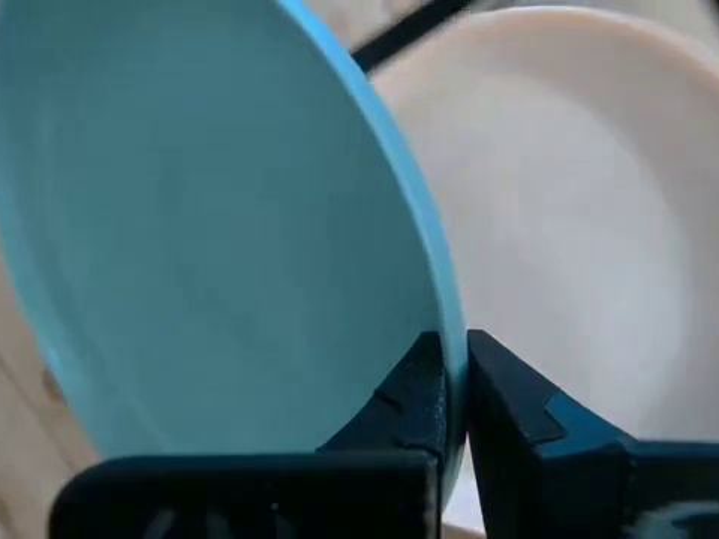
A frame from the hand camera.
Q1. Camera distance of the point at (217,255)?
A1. 15.5 cm

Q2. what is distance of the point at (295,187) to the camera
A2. 12.6 cm

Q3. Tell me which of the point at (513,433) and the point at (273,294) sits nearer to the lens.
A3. the point at (513,433)

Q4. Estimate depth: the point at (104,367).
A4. 19.1 cm

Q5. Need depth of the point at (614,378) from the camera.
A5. 19.3 cm

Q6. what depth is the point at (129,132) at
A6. 15.6 cm

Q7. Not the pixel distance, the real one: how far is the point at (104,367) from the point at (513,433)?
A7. 17.2 cm

